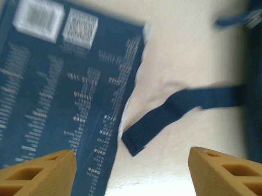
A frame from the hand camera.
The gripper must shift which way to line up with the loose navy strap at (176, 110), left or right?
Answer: Right
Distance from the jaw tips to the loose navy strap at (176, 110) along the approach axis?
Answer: 7 centimeters
